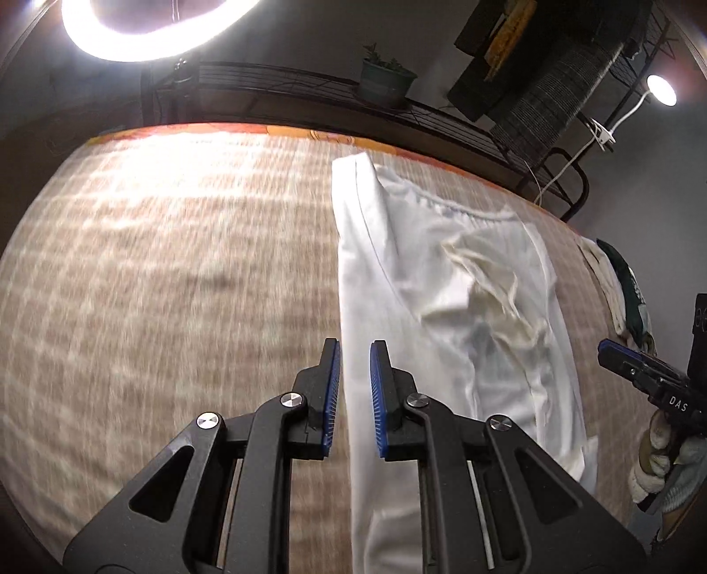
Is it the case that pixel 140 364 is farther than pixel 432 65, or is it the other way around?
pixel 432 65

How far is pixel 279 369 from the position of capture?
143 millimetres

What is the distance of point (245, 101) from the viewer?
0.584m

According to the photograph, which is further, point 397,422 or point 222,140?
point 222,140

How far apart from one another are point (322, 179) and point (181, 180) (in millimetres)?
132

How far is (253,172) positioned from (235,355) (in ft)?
0.535

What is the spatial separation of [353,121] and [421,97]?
0.476 metres

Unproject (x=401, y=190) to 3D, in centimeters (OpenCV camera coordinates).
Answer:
(4.6, -8.7, 25.2)

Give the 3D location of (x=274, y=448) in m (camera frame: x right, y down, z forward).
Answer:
(-0.021, 0.045, 0.060)

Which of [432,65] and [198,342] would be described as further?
[432,65]

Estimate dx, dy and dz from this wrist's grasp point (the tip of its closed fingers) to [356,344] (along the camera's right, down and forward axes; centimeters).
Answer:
(0.2, 0.3, 2.7)

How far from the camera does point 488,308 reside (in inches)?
7.79

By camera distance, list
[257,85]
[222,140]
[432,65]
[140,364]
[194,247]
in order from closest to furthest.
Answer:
1. [140,364]
2. [194,247]
3. [222,140]
4. [257,85]
5. [432,65]

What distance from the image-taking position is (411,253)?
21.0cm

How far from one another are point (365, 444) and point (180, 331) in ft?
0.404

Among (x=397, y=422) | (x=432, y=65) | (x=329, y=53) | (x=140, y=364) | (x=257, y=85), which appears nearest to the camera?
(x=397, y=422)

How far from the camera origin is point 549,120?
1.376 ft

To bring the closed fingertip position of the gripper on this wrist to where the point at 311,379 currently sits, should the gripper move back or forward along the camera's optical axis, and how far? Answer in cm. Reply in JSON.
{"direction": "back", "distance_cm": 3.3}

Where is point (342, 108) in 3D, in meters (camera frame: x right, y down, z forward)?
(-0.028, -0.429, 0.586)

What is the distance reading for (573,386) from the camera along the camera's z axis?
186mm

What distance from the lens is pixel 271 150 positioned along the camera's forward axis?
0.805 feet

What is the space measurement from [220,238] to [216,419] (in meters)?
0.139

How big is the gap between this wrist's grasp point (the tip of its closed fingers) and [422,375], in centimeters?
5.5

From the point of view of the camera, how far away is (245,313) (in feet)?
0.507

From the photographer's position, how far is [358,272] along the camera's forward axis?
184mm

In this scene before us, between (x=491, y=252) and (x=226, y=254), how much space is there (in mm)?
231

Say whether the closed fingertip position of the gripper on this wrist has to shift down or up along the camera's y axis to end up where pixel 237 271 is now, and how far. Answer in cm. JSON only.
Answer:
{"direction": "up", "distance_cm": 4.0}
